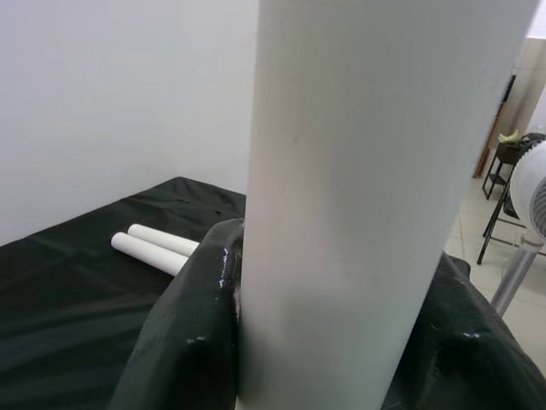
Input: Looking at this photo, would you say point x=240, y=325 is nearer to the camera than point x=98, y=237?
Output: Yes.
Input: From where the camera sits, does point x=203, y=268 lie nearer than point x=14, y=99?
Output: Yes.
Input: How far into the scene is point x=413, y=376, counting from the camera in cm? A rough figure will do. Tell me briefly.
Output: About 6 cm from the camera.
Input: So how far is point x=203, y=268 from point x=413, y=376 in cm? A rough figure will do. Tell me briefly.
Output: Just about 4 cm.
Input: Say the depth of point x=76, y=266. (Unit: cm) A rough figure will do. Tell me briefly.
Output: The depth is 48 cm.
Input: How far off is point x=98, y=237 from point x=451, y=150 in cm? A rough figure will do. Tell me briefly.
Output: Close to 59 cm.
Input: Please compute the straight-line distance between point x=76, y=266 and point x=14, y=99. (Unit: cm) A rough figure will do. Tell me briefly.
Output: That's roughly 23 cm.
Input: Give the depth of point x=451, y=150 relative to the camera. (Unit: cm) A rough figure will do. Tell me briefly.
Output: That's 5 cm.
